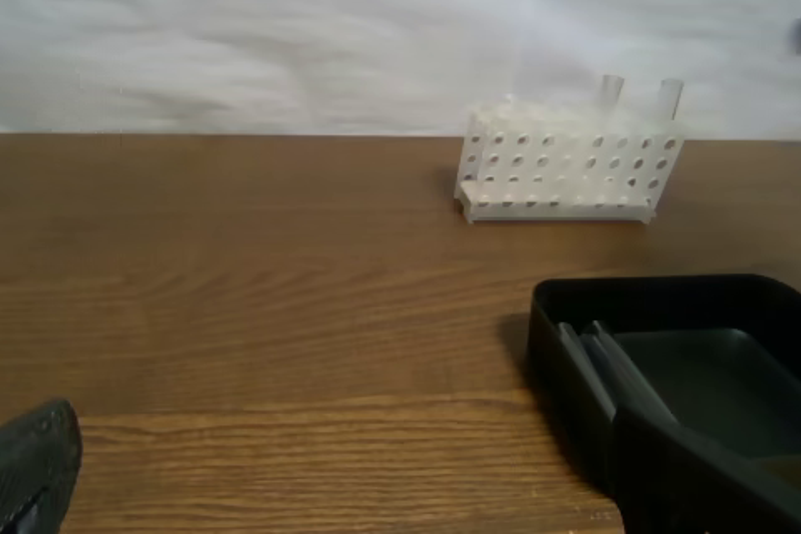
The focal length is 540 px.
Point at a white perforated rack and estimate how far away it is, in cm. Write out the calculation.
Pixel: (568, 164)
Edges: (463, 147), (680, 149)
Span in pixels = sqrt((680 - 463)**2 + (149 - 147)**2) = 217 px
Real span ~ 18.9 cm
Depth = focal length * real span / span in pixels = 540 * 18.9 / 217 = 47.0 cm
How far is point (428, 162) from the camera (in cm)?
58.0
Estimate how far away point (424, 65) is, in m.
0.598
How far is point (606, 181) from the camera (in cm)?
47.5
